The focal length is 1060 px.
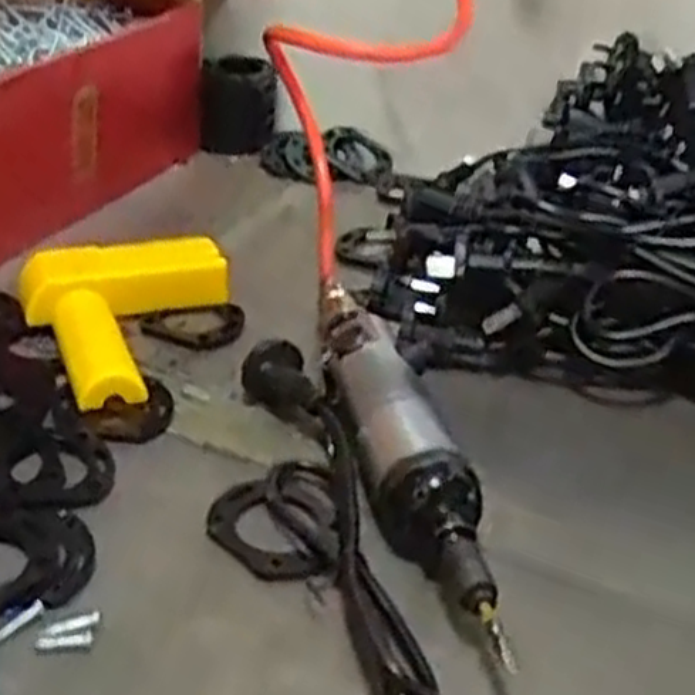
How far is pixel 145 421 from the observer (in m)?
0.49

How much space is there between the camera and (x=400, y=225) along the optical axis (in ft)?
1.91

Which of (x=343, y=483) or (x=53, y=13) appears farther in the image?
(x=53, y=13)

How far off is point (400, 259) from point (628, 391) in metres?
0.14

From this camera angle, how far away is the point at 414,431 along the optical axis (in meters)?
0.46

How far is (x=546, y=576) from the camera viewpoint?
445 millimetres

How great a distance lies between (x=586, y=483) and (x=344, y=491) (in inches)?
4.49

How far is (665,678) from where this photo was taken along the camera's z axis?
40.5 centimetres

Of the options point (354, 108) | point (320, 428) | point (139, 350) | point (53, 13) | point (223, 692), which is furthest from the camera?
point (354, 108)

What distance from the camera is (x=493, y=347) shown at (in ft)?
1.87

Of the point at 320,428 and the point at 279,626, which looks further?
the point at 320,428

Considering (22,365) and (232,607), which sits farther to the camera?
(22,365)

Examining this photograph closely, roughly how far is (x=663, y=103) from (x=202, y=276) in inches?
11.16

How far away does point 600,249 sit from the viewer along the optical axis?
22.22 inches

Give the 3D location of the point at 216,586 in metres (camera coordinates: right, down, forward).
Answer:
(-0.052, 0.094, 0.416)

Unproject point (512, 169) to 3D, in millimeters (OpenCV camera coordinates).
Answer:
(99, -107, 651)

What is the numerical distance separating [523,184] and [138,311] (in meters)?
0.24

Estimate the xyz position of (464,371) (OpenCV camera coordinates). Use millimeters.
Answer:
(62, 13, 573)

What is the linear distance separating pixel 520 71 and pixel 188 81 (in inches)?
9.62

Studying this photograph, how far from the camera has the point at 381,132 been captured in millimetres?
806

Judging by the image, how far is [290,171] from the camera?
776mm

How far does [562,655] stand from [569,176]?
1.147 feet

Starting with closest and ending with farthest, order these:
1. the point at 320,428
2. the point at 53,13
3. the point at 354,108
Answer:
the point at 320,428
the point at 53,13
the point at 354,108
